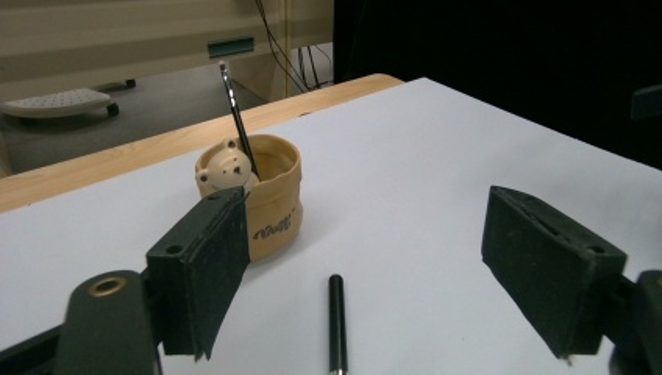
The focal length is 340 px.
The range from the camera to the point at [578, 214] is 350mm.
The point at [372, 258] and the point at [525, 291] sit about 207mm from each other.
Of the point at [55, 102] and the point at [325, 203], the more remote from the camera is the point at [55, 102].
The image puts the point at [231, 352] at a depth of 217mm.
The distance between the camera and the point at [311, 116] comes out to 480mm.
